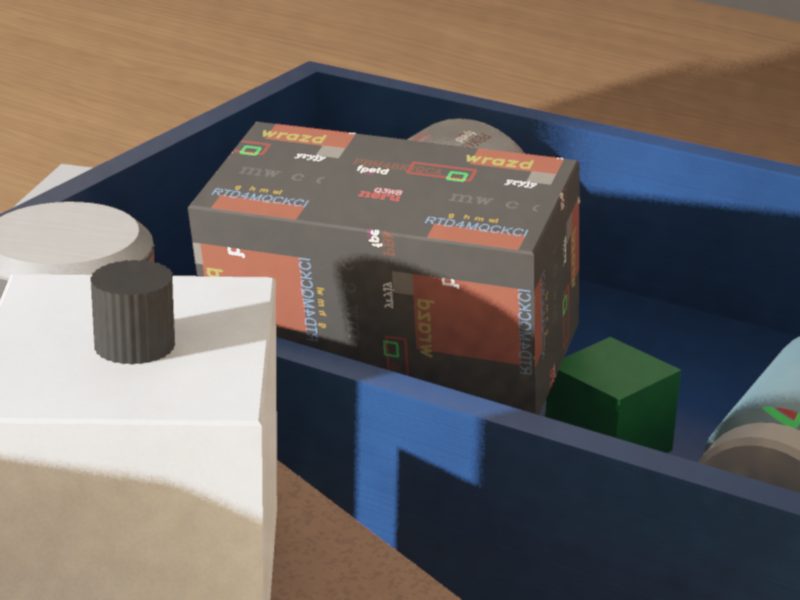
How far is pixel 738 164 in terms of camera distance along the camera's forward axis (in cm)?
75.6

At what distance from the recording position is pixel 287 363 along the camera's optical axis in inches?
23.23

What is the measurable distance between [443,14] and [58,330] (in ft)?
2.578

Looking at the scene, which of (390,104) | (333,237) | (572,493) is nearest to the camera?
(572,493)

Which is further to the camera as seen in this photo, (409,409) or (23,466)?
(409,409)

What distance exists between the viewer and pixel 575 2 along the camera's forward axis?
3.995 ft

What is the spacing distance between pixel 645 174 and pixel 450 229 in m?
0.194

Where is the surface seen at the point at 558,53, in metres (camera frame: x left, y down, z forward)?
(-0.099, -0.153, 1.119)

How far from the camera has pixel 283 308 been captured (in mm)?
645

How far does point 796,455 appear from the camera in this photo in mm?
575

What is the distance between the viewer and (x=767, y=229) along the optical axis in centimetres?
76.1

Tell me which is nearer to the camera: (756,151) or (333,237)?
(333,237)

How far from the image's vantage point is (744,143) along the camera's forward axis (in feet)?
3.237

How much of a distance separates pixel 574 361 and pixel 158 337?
0.278 m

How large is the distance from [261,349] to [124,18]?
772 millimetres

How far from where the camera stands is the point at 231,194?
25.08 inches

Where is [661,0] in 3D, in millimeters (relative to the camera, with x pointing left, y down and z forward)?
(-178, -204, 1227)
